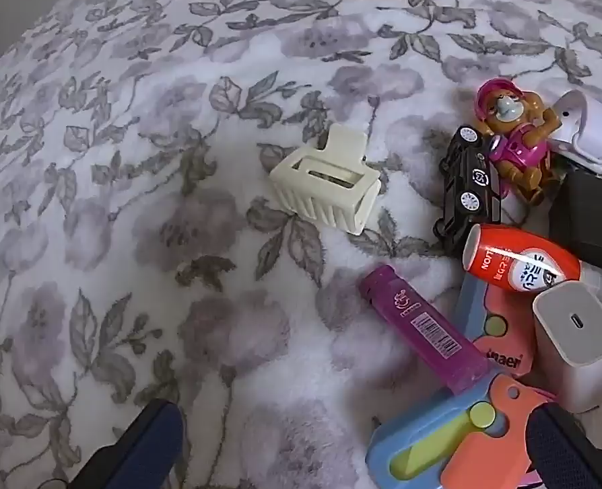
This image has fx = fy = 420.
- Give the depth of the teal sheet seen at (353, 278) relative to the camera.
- This photo doesn't show any teal sheet.
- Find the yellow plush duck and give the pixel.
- I don't see any yellow plush duck in this image.
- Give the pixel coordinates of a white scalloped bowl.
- I don't see any white scalloped bowl in this image.
